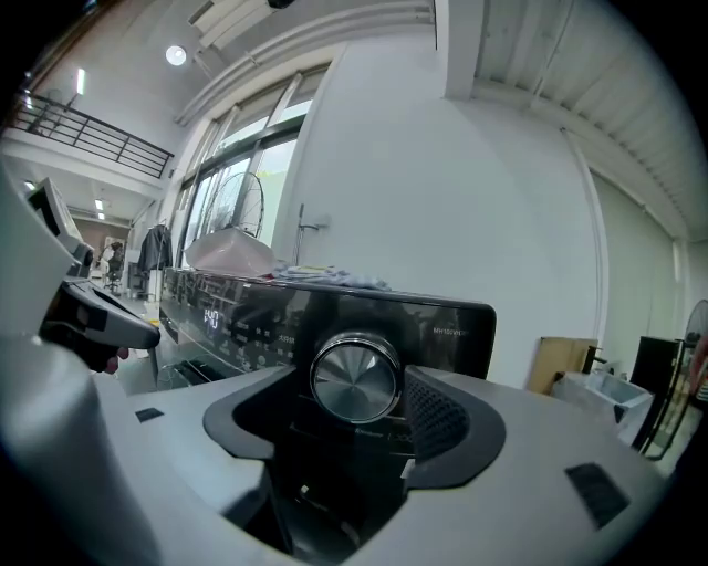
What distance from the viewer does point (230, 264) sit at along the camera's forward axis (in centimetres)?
27.0

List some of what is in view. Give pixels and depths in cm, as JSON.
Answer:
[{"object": "dial", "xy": [356, 380], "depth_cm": 11.0}]

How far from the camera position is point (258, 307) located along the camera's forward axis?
0.142m

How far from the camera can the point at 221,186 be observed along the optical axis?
175.2cm

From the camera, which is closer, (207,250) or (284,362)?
(284,362)

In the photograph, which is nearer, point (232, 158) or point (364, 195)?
point (364, 195)

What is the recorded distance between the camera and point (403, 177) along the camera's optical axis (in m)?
0.851

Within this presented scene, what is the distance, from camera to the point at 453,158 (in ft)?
2.539

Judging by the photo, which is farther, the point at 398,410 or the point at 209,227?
the point at 209,227

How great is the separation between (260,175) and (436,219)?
1.874m

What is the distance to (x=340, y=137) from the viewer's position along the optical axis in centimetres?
96.5

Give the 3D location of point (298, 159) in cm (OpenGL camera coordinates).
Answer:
(-39.8, 91.7, -103.6)

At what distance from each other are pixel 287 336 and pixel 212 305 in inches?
4.41

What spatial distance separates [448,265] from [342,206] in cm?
68.2

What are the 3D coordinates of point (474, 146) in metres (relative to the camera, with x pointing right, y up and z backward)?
(0.768, 0.869, -0.736)

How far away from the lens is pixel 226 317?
0.495ft

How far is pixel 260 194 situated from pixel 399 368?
1.986 m

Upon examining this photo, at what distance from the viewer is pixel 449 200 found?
0.783 m
